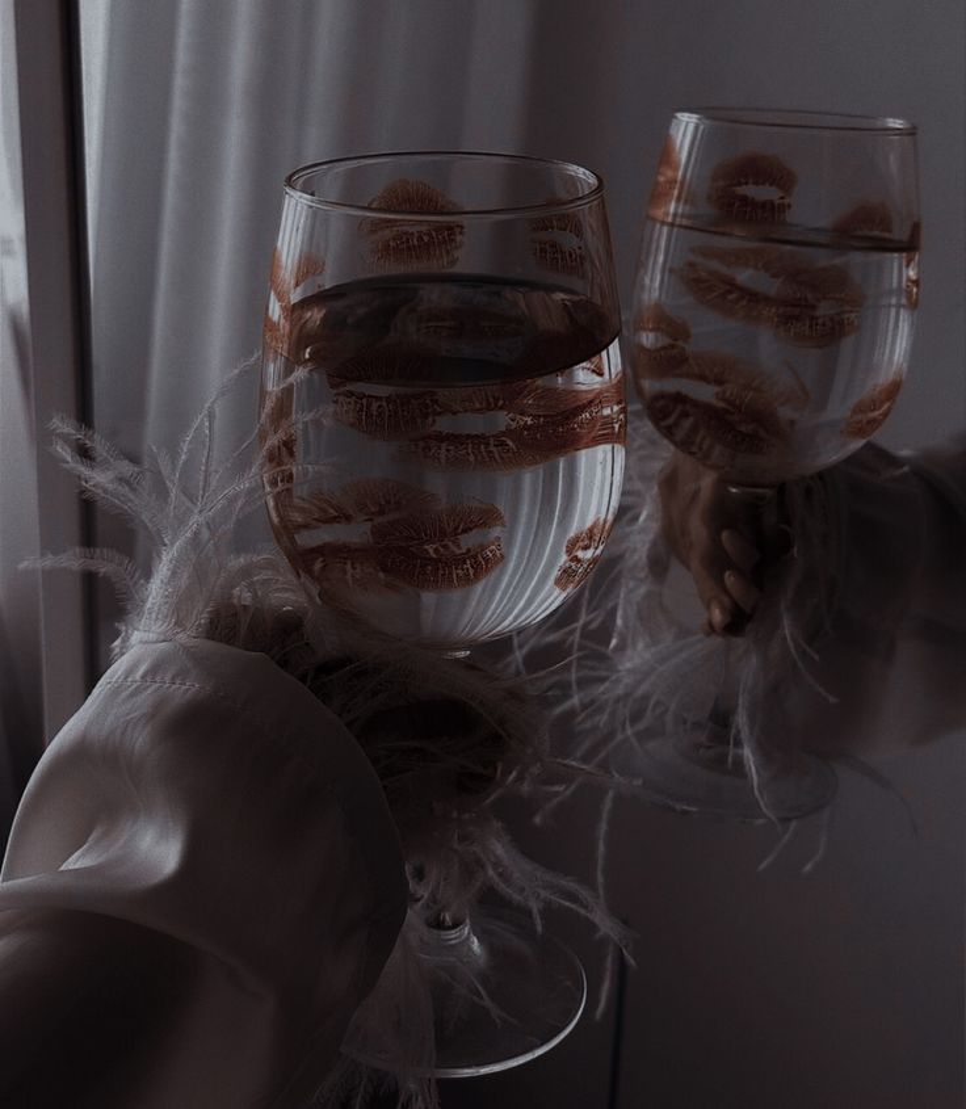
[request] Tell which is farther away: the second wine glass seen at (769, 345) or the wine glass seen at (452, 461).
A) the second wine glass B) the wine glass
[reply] A)
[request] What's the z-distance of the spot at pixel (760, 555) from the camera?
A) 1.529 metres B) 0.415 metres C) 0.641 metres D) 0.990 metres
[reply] C)
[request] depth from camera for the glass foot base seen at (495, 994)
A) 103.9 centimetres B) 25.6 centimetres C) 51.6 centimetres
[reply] C)
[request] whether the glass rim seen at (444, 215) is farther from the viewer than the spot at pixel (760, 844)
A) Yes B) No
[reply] B)
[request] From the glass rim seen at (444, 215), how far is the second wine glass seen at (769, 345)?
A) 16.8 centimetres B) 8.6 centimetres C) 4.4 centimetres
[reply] A)
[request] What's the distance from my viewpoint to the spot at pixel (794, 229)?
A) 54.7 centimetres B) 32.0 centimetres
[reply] A)
